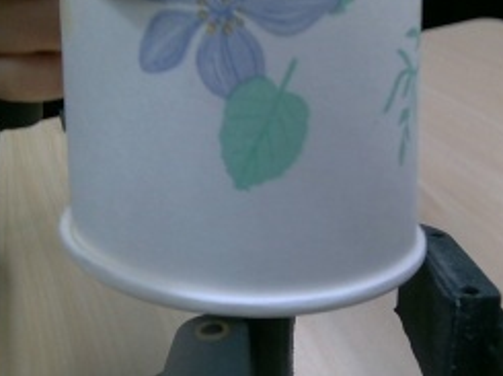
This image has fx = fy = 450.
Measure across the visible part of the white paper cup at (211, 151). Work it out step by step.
Real size ~ 5.7 cm
Edge pixels: (70, 151), (415, 151)
Apparent size = 415 - 70 = 345 px
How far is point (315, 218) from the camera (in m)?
0.07
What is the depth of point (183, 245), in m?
0.07
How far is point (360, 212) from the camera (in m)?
0.07
